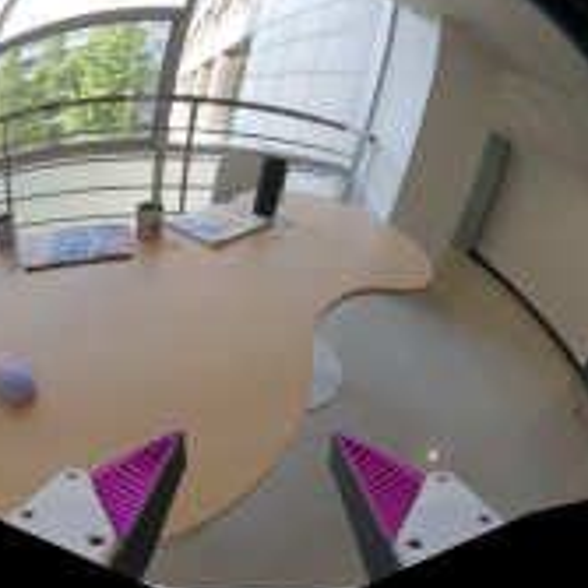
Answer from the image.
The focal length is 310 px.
<question>What's the depth of point <258, 406> in this frame? In cm, please.</question>
<answer>41.4cm</answer>
<question>The big curvy wooden table seen at <163, 336> vs point <205, 146>: is the first one farther from the camera?</question>
<answer>No</answer>
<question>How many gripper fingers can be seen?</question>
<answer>There are two gripper fingers.</answer>
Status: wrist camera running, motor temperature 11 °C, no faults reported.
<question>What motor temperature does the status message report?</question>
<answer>11 °C</answer>
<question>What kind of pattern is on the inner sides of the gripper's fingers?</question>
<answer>Parallel ridges or ribs</answer>
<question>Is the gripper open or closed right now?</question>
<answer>It's open</answer>
<question>How far off is point <301, 459> from whoever took this picture? In cm, please.</question>
<answer>115.2cm</answer>
